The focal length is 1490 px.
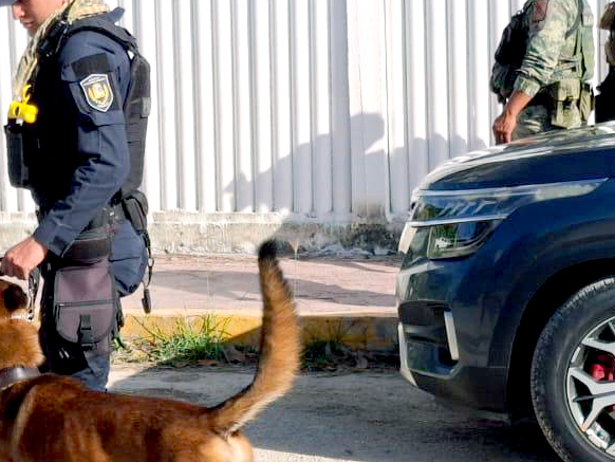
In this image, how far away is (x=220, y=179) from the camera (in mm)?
9996

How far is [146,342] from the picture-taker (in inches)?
306

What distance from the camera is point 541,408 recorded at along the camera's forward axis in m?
5.30

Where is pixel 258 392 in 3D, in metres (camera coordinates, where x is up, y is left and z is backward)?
(-0.41, 0.13, -3.84)

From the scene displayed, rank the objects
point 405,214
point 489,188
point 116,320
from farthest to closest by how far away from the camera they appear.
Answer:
point 405,214, point 489,188, point 116,320

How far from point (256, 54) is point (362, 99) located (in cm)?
79

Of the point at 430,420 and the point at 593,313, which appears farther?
the point at 430,420

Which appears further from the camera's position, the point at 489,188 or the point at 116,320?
the point at 489,188

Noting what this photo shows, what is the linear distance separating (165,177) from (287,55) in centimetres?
119

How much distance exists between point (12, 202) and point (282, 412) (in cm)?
430

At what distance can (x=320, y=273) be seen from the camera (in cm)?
920

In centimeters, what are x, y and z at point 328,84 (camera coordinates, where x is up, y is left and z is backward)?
(95, -13, -970)

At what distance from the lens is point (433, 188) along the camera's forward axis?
5801 mm

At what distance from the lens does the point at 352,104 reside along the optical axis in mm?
9622

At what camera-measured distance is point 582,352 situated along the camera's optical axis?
5.29 m

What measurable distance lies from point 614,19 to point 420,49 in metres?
1.92

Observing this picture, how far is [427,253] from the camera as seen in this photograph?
18.7 ft

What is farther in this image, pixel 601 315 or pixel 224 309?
pixel 224 309

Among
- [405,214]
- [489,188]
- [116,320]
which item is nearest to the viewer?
[116,320]

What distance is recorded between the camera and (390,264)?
31.2 ft

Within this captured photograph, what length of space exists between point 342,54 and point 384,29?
0.31 metres

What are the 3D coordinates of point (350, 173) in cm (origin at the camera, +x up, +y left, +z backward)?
(37, -28, -974)

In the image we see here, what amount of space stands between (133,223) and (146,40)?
5.53 m
